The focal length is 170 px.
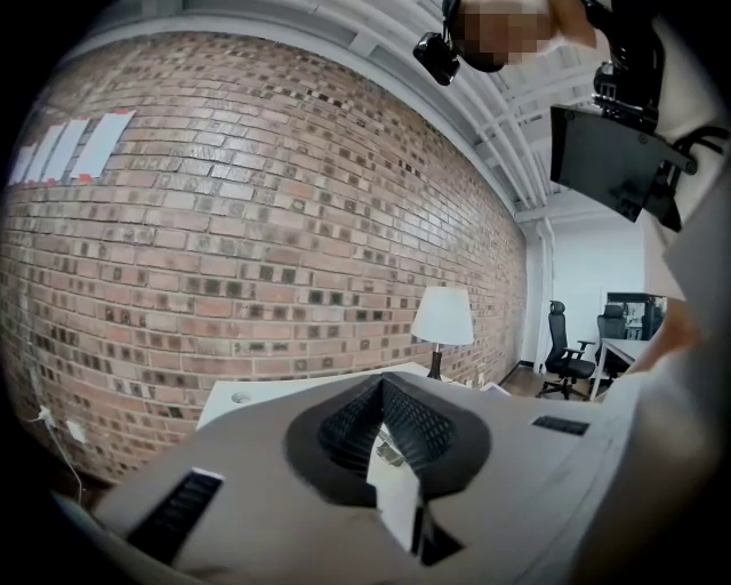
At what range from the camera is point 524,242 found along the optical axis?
219.9 centimetres

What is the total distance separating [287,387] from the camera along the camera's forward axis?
0.442 m

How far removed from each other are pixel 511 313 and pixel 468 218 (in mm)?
1363

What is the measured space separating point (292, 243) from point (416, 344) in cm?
70.6

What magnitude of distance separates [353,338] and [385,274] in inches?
11.38

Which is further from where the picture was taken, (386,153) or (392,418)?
(386,153)

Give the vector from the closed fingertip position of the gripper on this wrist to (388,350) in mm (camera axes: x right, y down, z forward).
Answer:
(63, 221, 617)

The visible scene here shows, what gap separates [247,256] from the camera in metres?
0.439

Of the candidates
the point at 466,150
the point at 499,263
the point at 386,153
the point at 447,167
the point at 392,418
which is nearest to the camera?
the point at 392,418

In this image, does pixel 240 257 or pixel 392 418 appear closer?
pixel 392 418

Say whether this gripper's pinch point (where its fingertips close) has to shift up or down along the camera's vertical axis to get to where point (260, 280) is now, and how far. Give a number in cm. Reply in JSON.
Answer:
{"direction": "up", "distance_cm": 7.5}

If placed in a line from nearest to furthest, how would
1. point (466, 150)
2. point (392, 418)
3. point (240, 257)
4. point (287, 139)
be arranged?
point (392, 418)
point (240, 257)
point (287, 139)
point (466, 150)

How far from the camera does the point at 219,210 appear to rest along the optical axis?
38.3 centimetres

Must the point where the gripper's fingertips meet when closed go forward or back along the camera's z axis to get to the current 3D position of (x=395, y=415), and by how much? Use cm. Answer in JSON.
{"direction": "back", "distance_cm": 2.3}

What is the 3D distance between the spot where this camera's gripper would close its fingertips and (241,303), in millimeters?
507

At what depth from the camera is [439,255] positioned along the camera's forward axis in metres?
0.904

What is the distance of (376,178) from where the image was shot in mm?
678

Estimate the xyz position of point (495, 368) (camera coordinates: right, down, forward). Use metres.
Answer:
(1.274, 0.844, 1.474)

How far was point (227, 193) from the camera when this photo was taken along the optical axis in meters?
0.389

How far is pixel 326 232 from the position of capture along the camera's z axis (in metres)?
0.572

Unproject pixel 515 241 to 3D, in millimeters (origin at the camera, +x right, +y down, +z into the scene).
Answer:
(1872, -605, 1833)

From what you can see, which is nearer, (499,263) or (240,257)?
(240,257)

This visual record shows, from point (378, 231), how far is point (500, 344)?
69.68 inches

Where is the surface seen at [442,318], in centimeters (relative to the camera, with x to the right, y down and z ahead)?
(21.0, 9.2, 49.3)

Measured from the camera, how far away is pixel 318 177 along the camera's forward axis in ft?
1.780

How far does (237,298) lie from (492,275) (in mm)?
1710

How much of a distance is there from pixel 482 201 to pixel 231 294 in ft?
5.856
